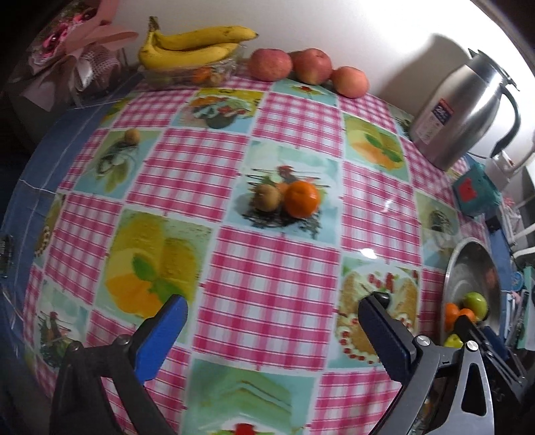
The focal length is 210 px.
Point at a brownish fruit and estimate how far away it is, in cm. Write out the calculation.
Location: (266, 197)
Opposite edges: (263, 211), (270, 184)
Size in pixels = √((270 - 263)² + (211 - 184)²) = 28 px
True size ≈ 2.6 cm
Depth = focal length × true size / size in pixels = 210 × 2.6 / 28 = 19.5 cm
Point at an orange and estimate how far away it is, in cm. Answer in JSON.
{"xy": [301, 199], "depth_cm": 18.5}
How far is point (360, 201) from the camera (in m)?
0.226
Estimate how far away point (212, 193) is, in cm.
20.7
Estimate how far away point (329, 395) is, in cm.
15.0
